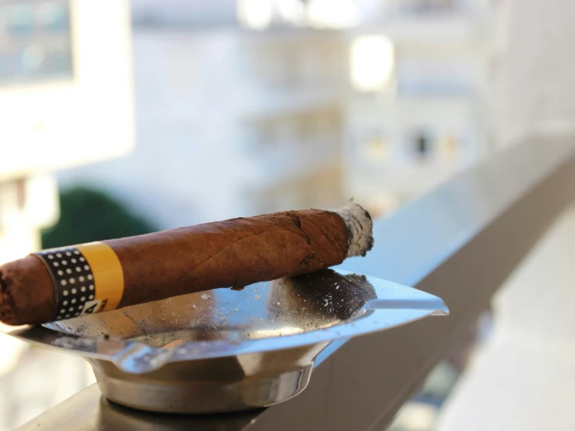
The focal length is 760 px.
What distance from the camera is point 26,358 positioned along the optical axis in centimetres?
376

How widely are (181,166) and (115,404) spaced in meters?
7.00

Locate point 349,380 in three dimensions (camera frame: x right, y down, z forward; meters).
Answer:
(0.03, 0.09, 0.40)

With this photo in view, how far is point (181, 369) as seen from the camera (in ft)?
0.87

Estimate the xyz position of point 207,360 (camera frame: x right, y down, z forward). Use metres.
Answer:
(-0.03, 0.05, 0.26)

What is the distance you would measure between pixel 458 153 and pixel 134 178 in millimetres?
3039

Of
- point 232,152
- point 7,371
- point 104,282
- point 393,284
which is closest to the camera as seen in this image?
point 104,282

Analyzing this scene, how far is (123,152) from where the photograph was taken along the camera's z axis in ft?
12.8

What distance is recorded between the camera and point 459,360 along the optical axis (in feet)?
12.5

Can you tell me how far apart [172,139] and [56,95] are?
3.65m

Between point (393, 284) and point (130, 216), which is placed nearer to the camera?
point (393, 284)

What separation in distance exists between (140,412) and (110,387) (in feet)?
0.05

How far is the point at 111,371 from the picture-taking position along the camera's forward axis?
0.28 meters

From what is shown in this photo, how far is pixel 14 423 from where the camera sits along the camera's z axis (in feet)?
11.8

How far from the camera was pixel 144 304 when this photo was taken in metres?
0.32

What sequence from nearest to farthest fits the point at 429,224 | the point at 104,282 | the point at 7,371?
the point at 104,282 → the point at 429,224 → the point at 7,371

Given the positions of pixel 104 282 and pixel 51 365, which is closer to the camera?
pixel 104 282

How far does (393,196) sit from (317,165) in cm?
101

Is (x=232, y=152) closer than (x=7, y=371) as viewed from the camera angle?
No

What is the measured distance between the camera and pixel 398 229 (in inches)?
25.8

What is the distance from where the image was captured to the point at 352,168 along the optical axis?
7134 millimetres

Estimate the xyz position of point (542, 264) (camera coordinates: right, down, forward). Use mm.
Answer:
(379, 73, 1142)

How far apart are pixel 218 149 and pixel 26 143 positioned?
365 centimetres
